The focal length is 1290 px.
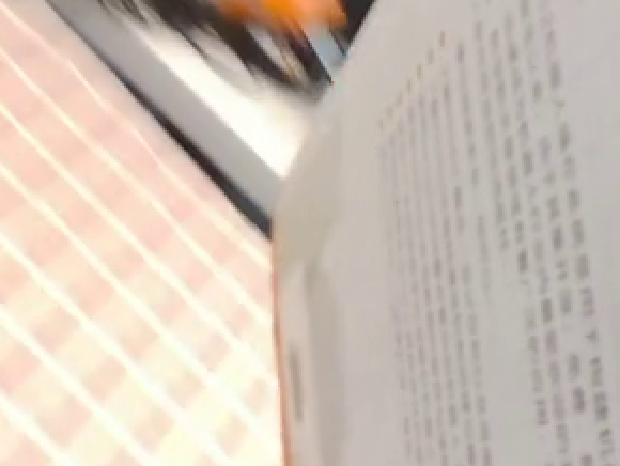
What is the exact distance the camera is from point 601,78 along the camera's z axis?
12.3 centimetres

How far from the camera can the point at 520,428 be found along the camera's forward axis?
0.465 feet

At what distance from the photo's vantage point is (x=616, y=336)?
12.1 centimetres

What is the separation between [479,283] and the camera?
0.499 feet

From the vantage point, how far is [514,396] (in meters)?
0.143

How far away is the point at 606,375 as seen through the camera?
12.3 cm

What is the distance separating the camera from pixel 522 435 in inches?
5.55

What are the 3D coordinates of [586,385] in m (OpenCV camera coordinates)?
(0.027, 0.015, 0.127)

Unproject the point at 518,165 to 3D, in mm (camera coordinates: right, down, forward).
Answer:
(23, -7, 141)

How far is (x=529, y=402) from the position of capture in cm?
13.9

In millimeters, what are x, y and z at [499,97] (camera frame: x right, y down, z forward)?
(21, -15, 145)

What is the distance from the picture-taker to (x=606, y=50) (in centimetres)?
12.2
